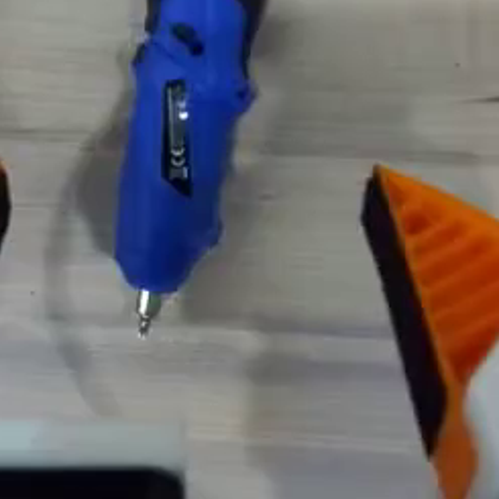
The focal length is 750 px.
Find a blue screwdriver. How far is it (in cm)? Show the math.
Position in the image: (192, 92)
Opposite edges: (133, 79), (252, 95)
Span in pixels = sqrt((252 - 133)^2 + (95 - 79)^2) = 120 px
True span ≈ 5.4 cm
Distance = focal length * true span / span in pixels = 750 * 5.4 / 120 = 33.8 cm
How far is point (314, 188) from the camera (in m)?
0.365
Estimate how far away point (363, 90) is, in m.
0.362
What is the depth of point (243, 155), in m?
0.365
